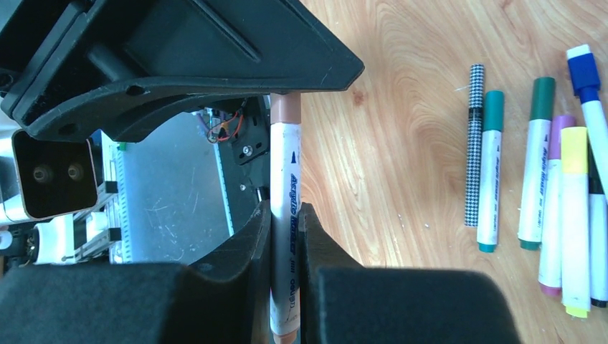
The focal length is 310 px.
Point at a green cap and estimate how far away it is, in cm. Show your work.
Position in the image: (543, 94)
Edge pixels: (541, 119), (545, 77)
Size in the image = √((545 - 541)² + (119 - 77)²) = 42 px
True size ≈ 3.0 cm
Depth = focal length × true size / size in the image = 310 × 3.0 / 42 = 22.1 cm
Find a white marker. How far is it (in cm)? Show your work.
Position in the image: (575, 191)
Edge pixels: (573, 127), (576, 316)
Size in the image = √((576 - 573)² + (316 - 127)²) = 189 px
True size ≈ 12.2 cm
Depth = focal length × true size / size in the image = 310 × 12.2 / 189 = 20.0 cm
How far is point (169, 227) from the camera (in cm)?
54.6
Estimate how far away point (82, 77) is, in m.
0.113
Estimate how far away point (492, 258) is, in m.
0.237
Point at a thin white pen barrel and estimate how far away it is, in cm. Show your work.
Position in the image: (490, 139)
Edge pixels: (487, 243), (490, 130)
Size in the image = √((490 - 487)² + (243 - 130)²) = 113 px
True size ≈ 8.6 cm
Depth = focal length × true size / size in the image = 310 × 8.6 / 113 = 23.6 cm
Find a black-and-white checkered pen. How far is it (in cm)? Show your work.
Position in the image: (475, 82)
Edge pixels: (471, 226), (477, 64)
Size in the image = √((477 - 471)² + (226 - 64)²) = 162 px
True size ≈ 12.9 cm
Depth = focal length × true size / size in the image = 310 × 12.9 / 162 = 24.7 cm
